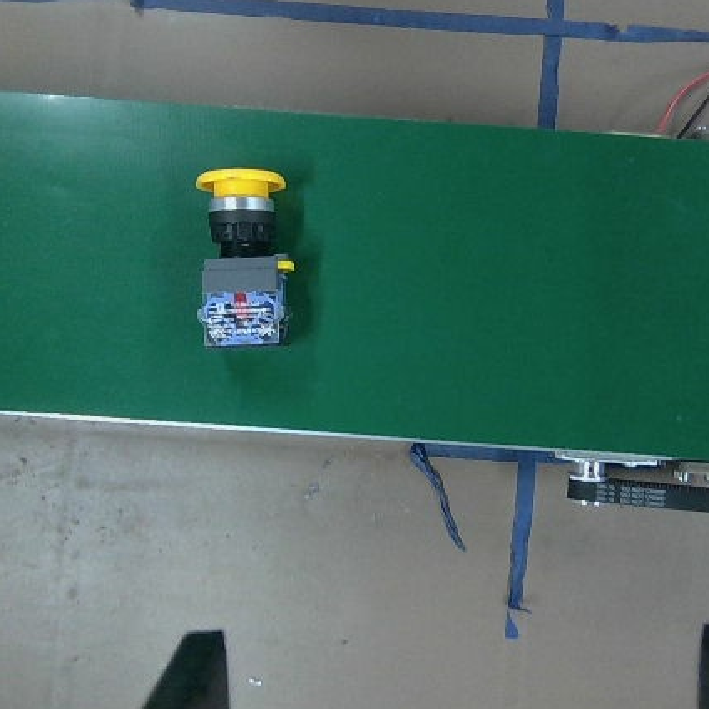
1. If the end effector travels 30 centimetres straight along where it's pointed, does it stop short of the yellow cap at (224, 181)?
no
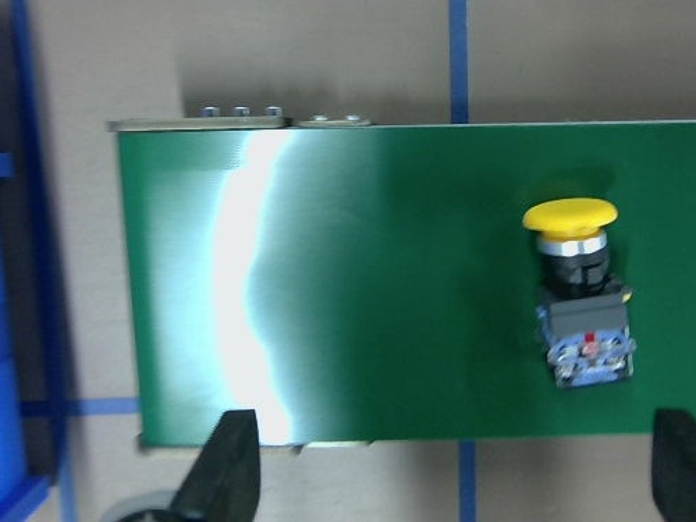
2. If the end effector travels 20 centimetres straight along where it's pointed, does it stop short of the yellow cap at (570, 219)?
no
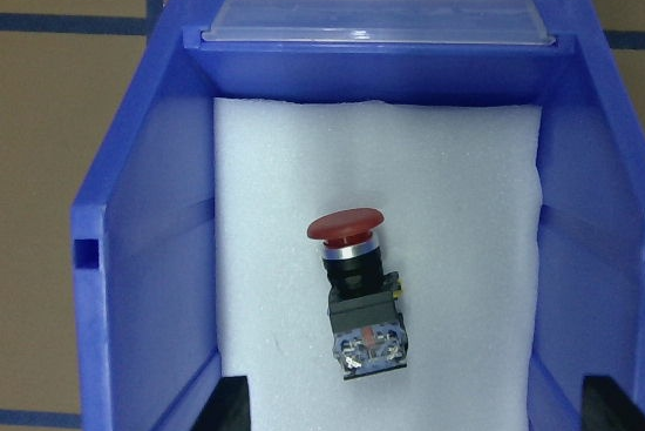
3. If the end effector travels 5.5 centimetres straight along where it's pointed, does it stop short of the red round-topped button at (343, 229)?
yes
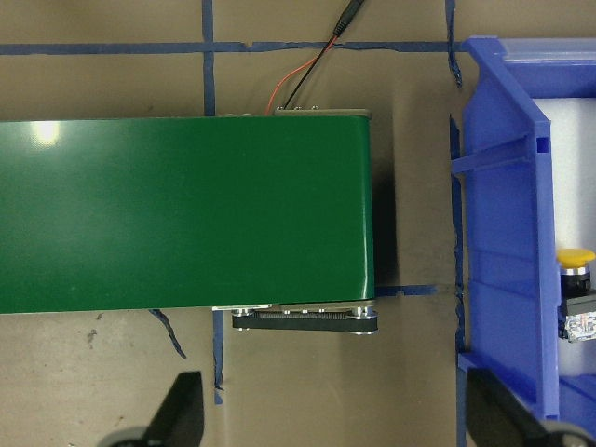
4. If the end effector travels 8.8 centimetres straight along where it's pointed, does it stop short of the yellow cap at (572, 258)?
yes
